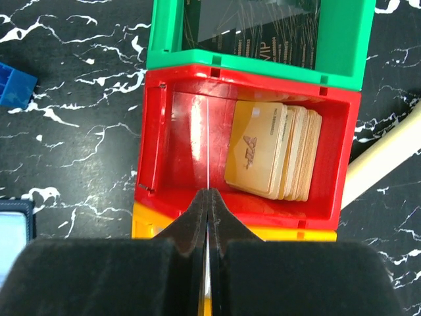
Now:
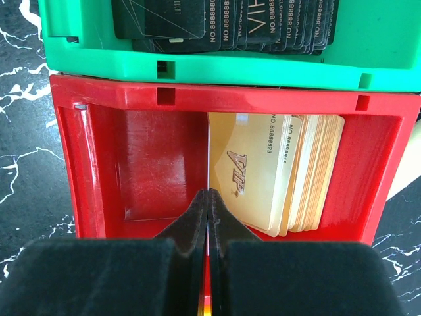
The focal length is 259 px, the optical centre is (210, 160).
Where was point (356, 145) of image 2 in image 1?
[329, 130]
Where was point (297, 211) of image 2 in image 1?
[291, 182]
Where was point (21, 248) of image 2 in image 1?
[88, 197]
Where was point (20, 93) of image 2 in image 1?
[118, 88]
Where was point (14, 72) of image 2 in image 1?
[119, 75]
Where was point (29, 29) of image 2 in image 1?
[134, 52]
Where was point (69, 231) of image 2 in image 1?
[124, 188]
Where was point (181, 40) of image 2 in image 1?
hidden
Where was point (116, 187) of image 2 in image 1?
[166, 153]
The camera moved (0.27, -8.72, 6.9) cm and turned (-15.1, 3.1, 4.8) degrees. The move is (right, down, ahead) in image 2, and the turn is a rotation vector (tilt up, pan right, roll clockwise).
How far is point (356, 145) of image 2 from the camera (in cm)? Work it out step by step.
Same point in image 1: (329, 130)
Lens distortion: small
Without the rotation = (329, 130) rotated by (15.1, -3.1, -4.8) degrees = (314, 48)
Disparity in y = 48 − 145 = -97 px
Pixels from centre = 48 − 160 = -112 px
Depth = (focal length × move down − pixels from centre × move ahead) / disparity = (259 × (-8.72) − (-112) × 6.9) / (-97) = (-2258.48 − (-772.8)) / (-97) = -1485.68 / (-97) = 15.3 cm
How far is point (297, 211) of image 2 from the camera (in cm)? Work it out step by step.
Same point in image 1: (291, 182)
Lens distortion: small
Without the rotation = (291, 182) rotated by (15.1, -3.1, -4.8) degrees = (276, 107)
Disparity in y = 107 − 211 = -104 px
Pixels from centre = 107 − 160 = -53 px
Depth = (focal length × move down − pixels from centre × move ahead) / disparity = (259 × (-8.72) − (-53) × 6.9) / (-104) = (-2258.48 − (-365.7)) / (-104) = -1892.78 / (-104) = 18.2 cm
